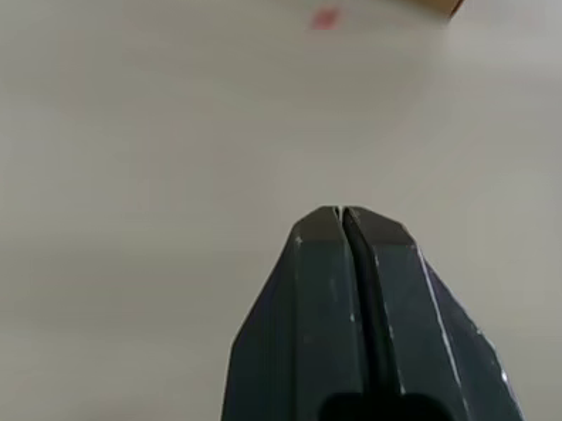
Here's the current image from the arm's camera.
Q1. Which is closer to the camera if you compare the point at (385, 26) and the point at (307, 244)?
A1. The closer one is the point at (307, 244).

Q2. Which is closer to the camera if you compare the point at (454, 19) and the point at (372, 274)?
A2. The closer one is the point at (372, 274).

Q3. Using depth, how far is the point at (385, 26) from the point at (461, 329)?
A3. approx 161 mm

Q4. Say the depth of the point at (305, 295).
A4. Depth: 66 mm.

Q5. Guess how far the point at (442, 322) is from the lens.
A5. Estimated at 66 mm.

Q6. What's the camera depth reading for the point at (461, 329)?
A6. Roughly 66 mm from the viewpoint.

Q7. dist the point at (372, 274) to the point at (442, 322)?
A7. That's roughly 10 mm.

